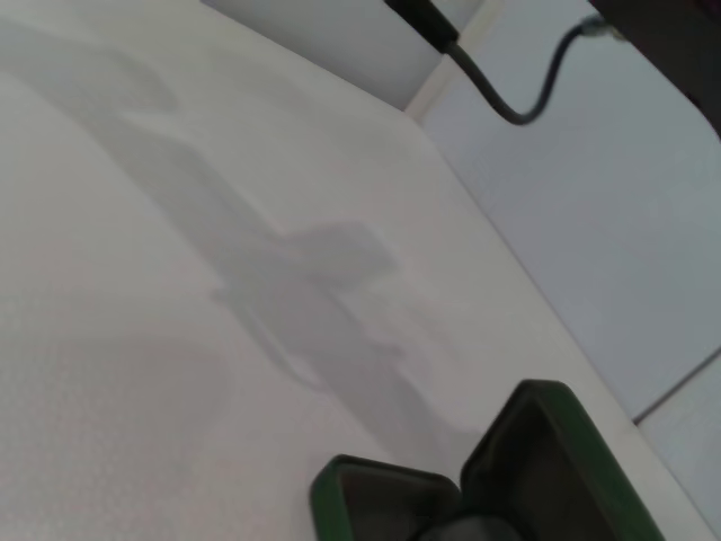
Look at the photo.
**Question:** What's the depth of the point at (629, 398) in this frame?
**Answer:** 47.5 centimetres

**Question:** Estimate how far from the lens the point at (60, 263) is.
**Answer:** 23.9 centimetres

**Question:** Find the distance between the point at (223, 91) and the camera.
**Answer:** 43.8 centimetres

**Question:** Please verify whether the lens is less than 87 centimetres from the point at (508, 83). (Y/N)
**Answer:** Y

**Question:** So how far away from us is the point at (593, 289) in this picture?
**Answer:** 50.7 centimetres

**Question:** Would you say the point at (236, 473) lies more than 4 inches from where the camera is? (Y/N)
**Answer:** Y

